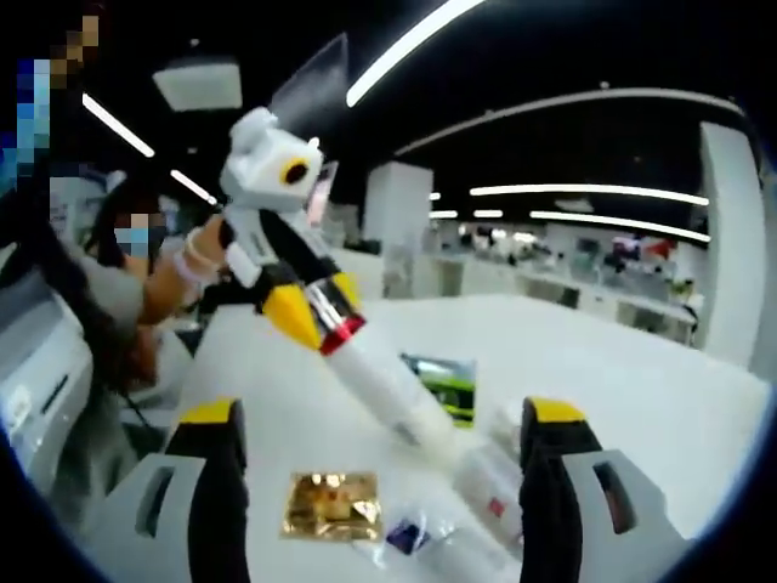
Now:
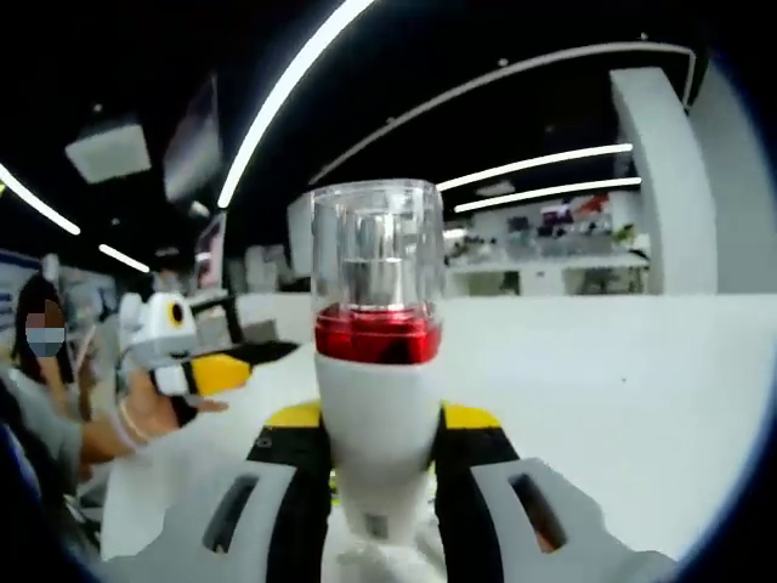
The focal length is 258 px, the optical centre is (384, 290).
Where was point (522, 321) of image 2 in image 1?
[581, 330]
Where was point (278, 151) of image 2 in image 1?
[372, 116]
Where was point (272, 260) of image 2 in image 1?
[340, 219]
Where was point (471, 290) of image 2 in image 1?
[531, 295]
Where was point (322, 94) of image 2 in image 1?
[426, 71]
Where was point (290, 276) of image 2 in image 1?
[357, 237]
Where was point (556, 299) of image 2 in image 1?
[611, 323]
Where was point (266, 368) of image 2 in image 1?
hidden
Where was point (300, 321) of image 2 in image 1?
[365, 281]
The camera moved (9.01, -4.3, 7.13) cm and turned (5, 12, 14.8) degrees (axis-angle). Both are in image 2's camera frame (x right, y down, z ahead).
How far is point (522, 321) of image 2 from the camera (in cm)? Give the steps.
Match in image 1: (581, 330)
Lens distortion: too large to triangulate
Depth ≈ 60.0 cm
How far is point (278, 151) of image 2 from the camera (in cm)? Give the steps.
Match in image 1: (372, 116)
Lens distortion: too large to triangulate
Depth ≈ 339.7 cm
